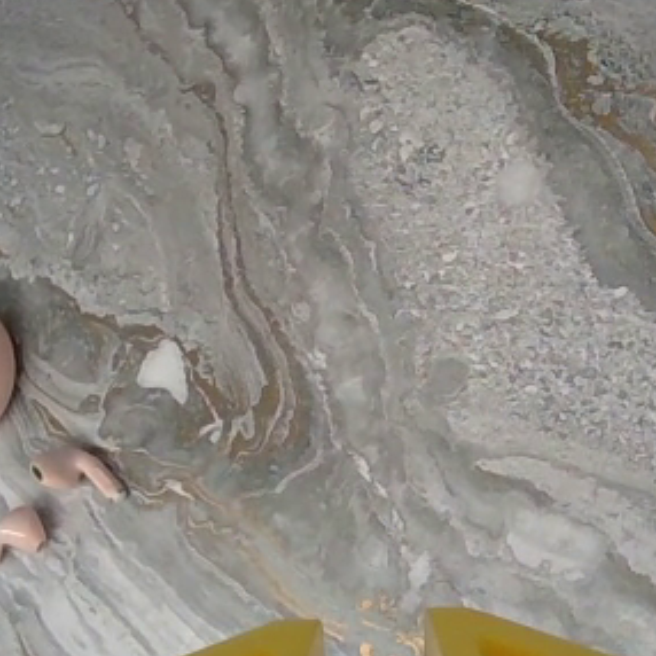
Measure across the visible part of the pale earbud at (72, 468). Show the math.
True size ≈ 2.6 cm
Edges: (33, 462), (115, 475)
Apparent size = √((115 - 33)² + (475 - 462)²) = 83 px
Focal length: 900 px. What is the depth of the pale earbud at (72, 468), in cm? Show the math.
Depth = focal length · true size / apparent size = 900 · 2.6 / 83 = 28.2 cm
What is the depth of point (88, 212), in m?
0.310
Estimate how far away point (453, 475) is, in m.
0.237
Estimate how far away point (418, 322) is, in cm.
24.6
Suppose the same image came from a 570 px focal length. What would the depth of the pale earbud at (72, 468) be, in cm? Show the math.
Depth = focal length · true size / apparent size = 570 · 2.6 / 83 = 17.9 cm
